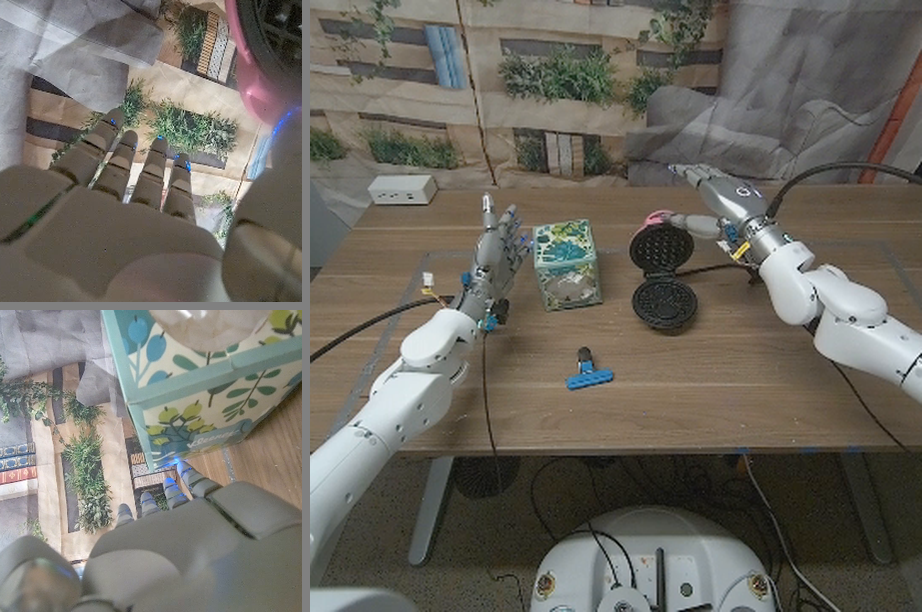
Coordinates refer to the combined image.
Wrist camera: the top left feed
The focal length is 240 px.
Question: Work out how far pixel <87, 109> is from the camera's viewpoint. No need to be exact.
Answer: approx. 48 centimeters

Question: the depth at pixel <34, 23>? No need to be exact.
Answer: approx. 43 centimeters

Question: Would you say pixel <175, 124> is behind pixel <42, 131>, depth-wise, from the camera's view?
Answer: yes

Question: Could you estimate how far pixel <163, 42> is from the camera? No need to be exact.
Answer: approx. 49 centimeters

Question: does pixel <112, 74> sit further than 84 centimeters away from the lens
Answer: no

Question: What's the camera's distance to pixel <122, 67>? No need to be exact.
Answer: approx. 48 centimeters

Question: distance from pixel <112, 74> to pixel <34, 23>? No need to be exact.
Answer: approx. 15 centimeters

